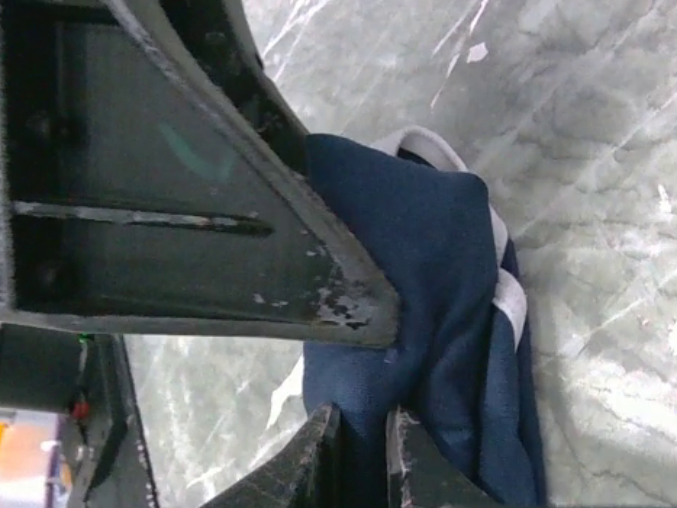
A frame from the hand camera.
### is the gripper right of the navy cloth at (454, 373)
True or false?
False

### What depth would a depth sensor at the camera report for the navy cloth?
About 14.6 cm from the camera.

